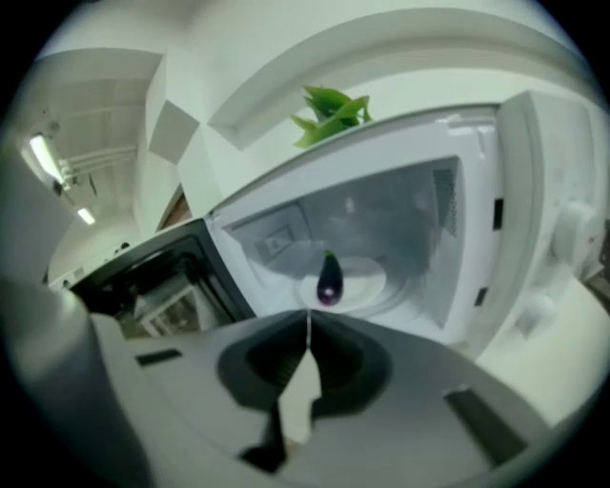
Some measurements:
1. Less than 5 inches between the lens and the eggplant located at x=329, y=284?
A: Yes
B: No
B: No
2. how far away is the spot at x=372, y=179 from the camera in this shot
A: 6.1 inches
B: 1.4 inches
C: 12.6 inches
D: 2.9 inches
C: 12.6 inches
3. I need to know: is the spot at x=381, y=134 over 7 inches from the camera?
A: Yes
B: No
B: No
4. I need to know which is nearer the camera, the spot at x=336, y=294 or the spot at x=248, y=135.
A: the spot at x=336, y=294
B: the spot at x=248, y=135
A: the spot at x=336, y=294
5. Is the spot at x=254, y=255 nearer the camera than the spot at x=257, y=204 is?
A: No
B: Yes
A: No
6. What is the distance between the camera and the spot at x=384, y=199?
A: 27.1 inches
B: 12.7 inches
C: 18.6 inches
B: 12.7 inches
7. What's the length of the vector from the spot at x=248, y=135 to the eggplant located at x=329, y=284?
A: 19.3 inches
B: 30.5 inches
C: 48.2 inches
D: 12.2 inches
B: 30.5 inches
8. I'd like to know the distance between the spot at x=384, y=199 and the spot at x=372, y=179.
A: 2.3 inches
B: 3.9 inches
A: 2.3 inches
